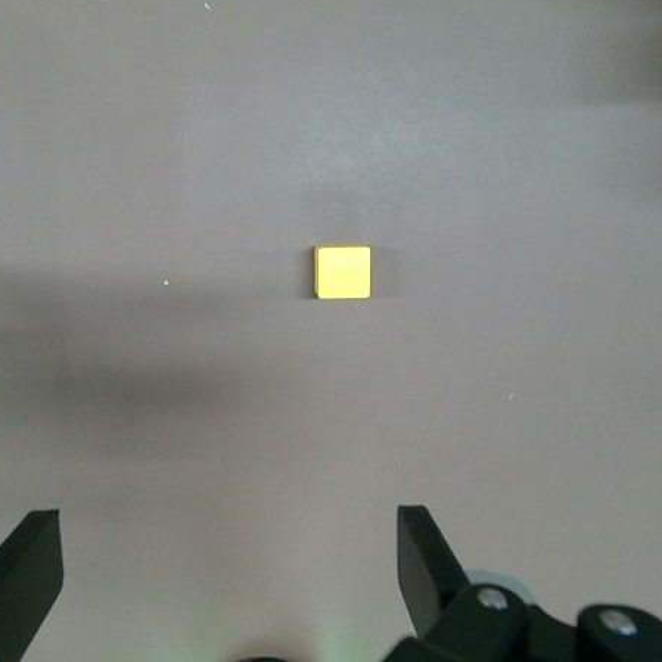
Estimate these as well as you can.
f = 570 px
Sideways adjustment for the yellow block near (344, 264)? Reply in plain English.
The lateral move that lines the hand up with the yellow block near (344, 264) is 8.8 centimetres right.
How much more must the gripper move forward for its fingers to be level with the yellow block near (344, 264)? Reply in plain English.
The remaining forward travel before the fingers are even with the yellow block near (344, 264) is 39.3 centimetres.
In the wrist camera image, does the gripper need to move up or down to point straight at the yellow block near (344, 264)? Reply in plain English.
As shown by the wrist cam, the gripper reaches the yellow block near (344, 264) in aim by moving up.
